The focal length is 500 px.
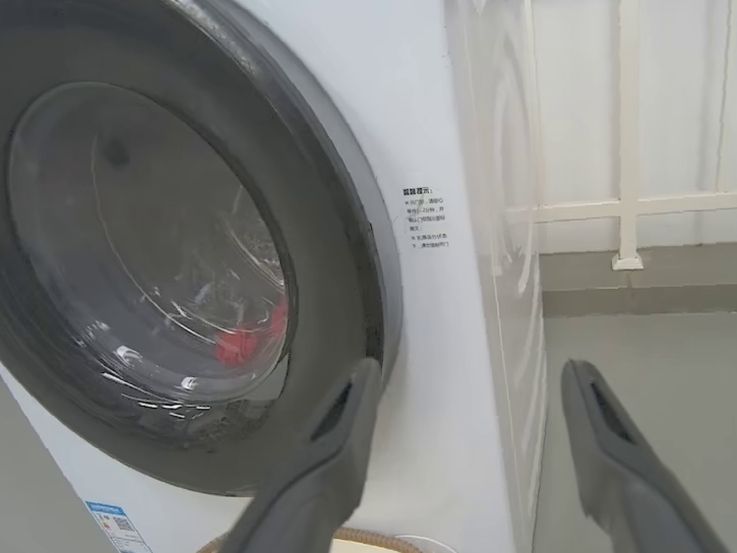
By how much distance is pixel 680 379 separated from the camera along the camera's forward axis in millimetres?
877

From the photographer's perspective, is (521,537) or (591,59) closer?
(521,537)

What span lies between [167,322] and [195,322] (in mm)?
46

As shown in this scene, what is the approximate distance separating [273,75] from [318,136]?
0.04 meters

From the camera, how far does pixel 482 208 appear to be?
1.328ft

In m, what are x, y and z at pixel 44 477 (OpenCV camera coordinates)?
(-0.668, 0.418, 1.091)

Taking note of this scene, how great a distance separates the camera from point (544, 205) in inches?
52.53

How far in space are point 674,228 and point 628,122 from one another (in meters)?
0.37

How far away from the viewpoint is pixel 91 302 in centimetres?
60.1

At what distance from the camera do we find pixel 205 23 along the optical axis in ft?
1.10

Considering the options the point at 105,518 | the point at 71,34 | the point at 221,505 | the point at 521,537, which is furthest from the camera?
the point at 105,518

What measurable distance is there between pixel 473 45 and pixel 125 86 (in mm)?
260

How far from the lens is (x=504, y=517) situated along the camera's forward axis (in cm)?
47.3

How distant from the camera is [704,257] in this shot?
1209 millimetres

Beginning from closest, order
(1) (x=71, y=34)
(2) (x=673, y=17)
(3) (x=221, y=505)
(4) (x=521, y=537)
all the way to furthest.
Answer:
1. (1) (x=71, y=34)
2. (4) (x=521, y=537)
3. (3) (x=221, y=505)
4. (2) (x=673, y=17)

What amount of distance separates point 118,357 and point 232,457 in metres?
0.18

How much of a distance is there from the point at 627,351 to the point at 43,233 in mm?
1017

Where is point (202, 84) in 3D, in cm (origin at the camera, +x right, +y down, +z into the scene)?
(-10.8, -12.5, 36.7)

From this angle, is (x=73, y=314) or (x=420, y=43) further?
(x=73, y=314)

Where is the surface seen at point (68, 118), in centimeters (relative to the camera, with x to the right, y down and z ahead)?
(-26.8, -14.1, 51.2)

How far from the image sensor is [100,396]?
22.73 inches

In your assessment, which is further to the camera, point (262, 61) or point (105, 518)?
point (105, 518)

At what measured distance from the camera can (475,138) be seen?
0.39 m
